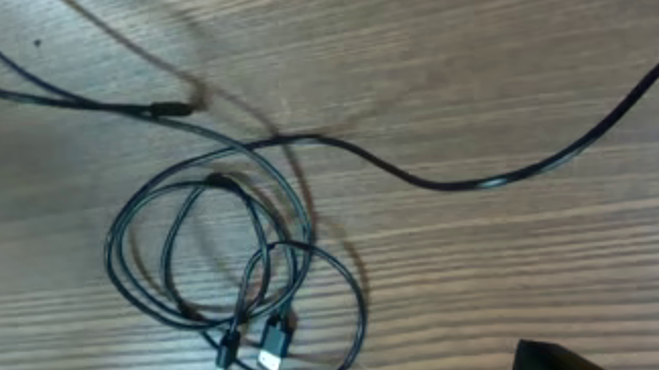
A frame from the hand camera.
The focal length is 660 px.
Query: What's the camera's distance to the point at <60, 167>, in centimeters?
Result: Its depth is about 33.7 centimeters.
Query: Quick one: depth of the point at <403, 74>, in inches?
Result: Roughly 11.5 inches.
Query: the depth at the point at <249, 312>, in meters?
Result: Depth: 0.349 meters.
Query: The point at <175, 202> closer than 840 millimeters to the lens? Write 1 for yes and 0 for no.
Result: 1
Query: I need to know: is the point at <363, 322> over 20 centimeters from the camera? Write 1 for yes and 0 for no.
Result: 1
